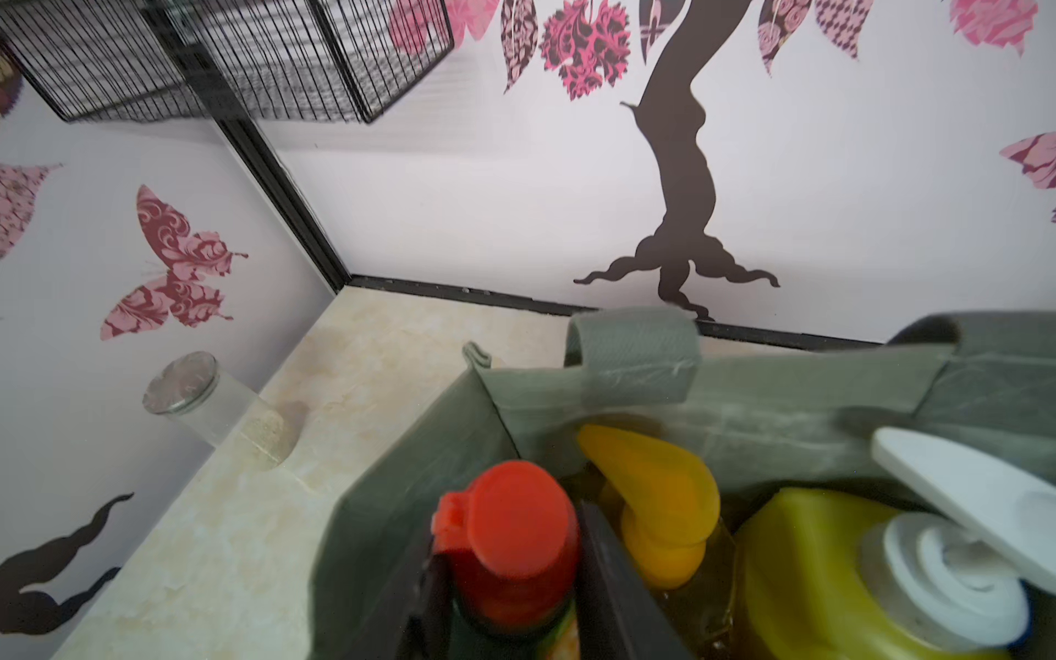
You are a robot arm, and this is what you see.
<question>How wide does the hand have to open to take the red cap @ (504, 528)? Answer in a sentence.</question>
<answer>The estimated width of the red cap @ (504, 528) is 2.8 centimetres.</answer>
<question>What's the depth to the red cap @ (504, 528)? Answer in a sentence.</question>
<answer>The estimated depth of the red cap @ (504, 528) from the camera is 7.4 centimetres.</answer>
